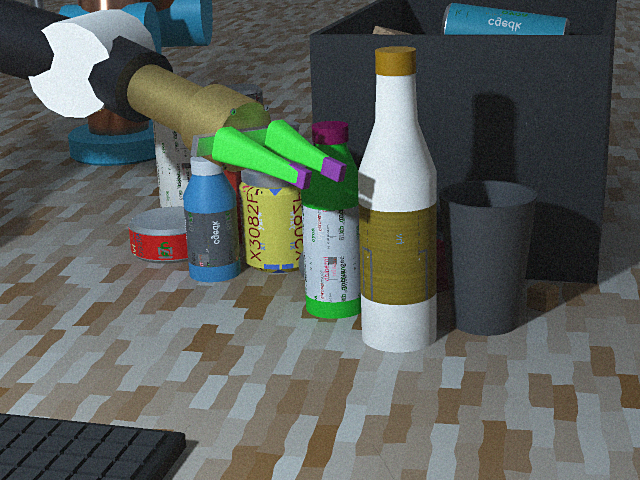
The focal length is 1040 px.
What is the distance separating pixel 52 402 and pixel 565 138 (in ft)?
1.56

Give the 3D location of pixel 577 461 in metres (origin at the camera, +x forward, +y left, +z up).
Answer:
(0.652, -0.162, -0.139)

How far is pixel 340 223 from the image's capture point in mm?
850

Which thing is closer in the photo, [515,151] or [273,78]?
[515,151]

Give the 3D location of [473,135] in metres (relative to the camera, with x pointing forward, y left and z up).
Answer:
(0.917, -0.136, 0.092)

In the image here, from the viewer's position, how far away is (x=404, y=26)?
1.28m

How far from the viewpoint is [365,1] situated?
3.12 meters

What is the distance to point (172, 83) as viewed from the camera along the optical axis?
80.1cm

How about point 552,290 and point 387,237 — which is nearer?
point 387,237

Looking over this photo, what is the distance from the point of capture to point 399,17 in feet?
4.13

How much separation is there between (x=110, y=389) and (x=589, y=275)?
435mm

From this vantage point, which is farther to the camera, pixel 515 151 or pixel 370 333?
pixel 515 151

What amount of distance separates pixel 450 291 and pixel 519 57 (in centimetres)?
21.1

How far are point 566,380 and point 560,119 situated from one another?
9.75 inches

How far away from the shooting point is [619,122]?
1516mm

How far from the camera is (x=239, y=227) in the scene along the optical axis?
1062 millimetres

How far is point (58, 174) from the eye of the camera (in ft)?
4.44
